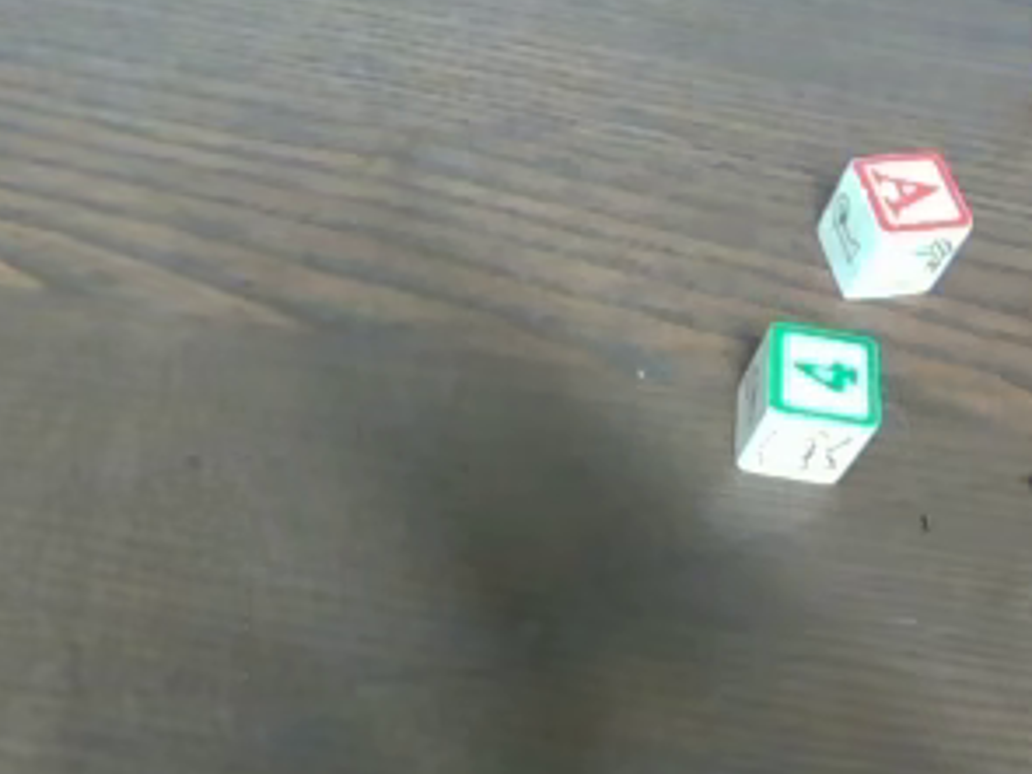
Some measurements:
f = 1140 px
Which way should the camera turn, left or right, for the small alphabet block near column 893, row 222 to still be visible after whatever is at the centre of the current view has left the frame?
right

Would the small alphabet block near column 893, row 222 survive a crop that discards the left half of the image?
yes

